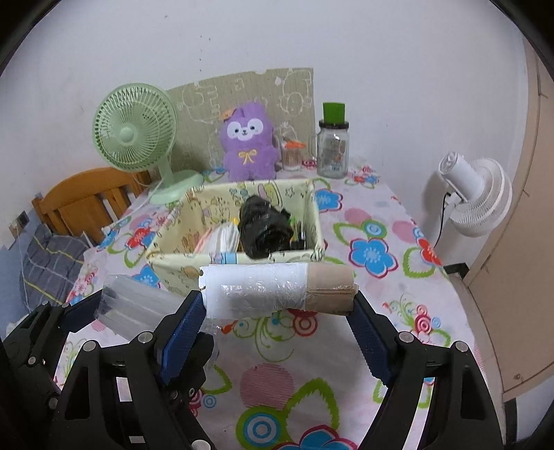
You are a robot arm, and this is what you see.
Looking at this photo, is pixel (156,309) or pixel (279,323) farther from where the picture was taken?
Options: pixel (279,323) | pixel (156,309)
pixel (279,323)
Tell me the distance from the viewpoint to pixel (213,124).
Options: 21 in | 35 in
21 in
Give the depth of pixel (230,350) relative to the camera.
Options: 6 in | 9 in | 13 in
9 in
